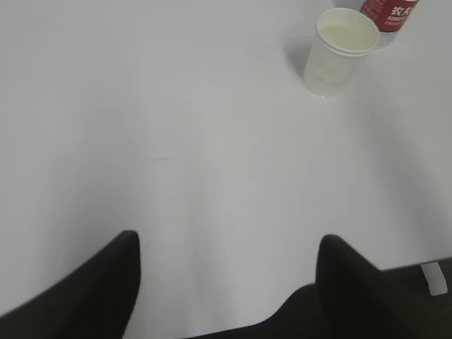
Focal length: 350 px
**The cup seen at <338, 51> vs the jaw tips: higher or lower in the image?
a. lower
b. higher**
b. higher

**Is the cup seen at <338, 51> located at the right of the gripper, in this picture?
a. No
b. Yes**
b. Yes

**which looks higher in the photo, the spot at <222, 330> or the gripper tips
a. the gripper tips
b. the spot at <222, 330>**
a. the gripper tips

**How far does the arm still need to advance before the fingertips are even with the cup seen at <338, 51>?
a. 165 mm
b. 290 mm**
b. 290 mm

